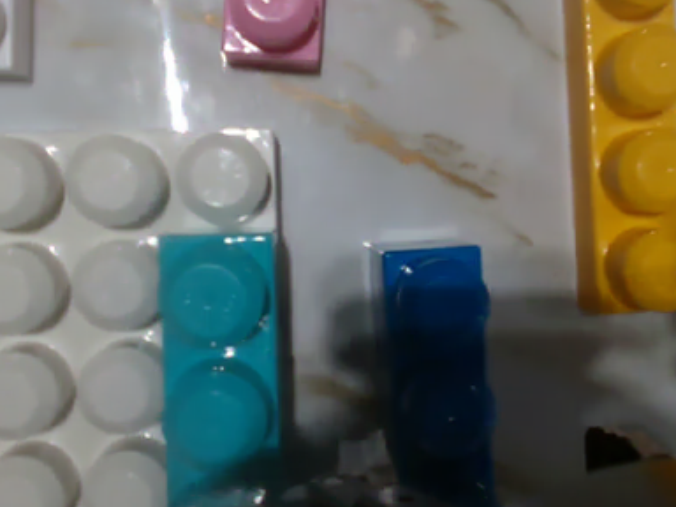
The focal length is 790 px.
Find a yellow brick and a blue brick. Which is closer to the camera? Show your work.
Yellow brick: pixel (631, 58), depth ≈ 24.9 cm
Blue brick: pixel (217, 266), depth ≈ 21.4 cm
Compare the depths: 21.4 < 24.9
Closer: blue brick
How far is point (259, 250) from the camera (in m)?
0.22
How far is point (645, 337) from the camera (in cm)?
29.2
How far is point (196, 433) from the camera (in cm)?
21.6
